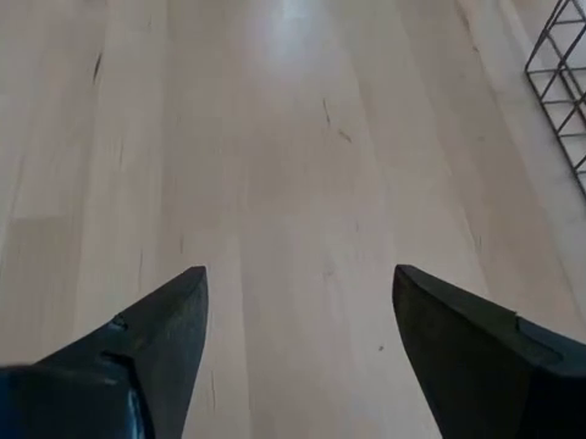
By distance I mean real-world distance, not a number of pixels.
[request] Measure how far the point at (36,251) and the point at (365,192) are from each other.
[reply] 0.204m
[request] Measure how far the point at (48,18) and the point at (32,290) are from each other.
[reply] 0.228m
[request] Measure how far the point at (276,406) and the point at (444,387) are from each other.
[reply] 0.137m
